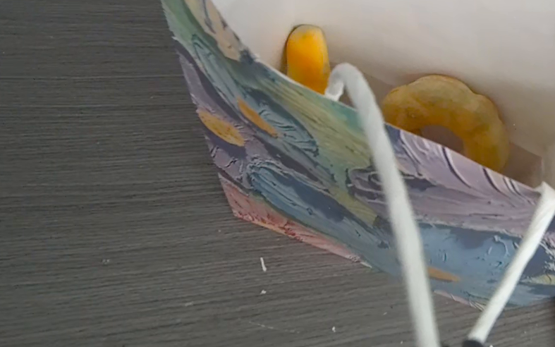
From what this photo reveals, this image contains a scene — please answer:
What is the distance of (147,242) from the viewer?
1.306 feet

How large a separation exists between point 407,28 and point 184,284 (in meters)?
0.23

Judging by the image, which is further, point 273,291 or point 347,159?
point 273,291

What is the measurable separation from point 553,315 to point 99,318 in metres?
0.32

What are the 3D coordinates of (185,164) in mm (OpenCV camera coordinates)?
(-64, -9, 417)

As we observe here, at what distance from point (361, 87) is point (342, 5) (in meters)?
0.21

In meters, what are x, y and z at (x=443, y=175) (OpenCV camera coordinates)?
(0.049, 0.001, 0.138)

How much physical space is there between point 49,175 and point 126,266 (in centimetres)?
8.8

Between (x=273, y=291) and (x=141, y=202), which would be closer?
(x=273, y=291)

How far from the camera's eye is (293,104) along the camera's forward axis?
0.494ft

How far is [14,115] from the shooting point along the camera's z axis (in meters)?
0.45

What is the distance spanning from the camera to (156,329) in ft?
1.23

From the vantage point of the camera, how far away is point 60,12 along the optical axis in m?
0.48

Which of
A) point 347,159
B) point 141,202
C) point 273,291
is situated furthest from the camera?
point 141,202

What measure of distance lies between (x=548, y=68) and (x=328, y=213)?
160 millimetres

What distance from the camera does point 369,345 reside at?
35.4 centimetres

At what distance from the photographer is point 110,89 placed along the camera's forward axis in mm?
447

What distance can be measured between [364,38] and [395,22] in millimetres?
33

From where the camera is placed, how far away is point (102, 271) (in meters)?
0.39

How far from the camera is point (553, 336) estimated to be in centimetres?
33.6

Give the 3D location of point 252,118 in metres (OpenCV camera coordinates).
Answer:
(-0.007, -0.020, 0.188)

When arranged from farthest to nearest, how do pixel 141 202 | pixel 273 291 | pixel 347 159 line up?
pixel 141 202, pixel 273 291, pixel 347 159
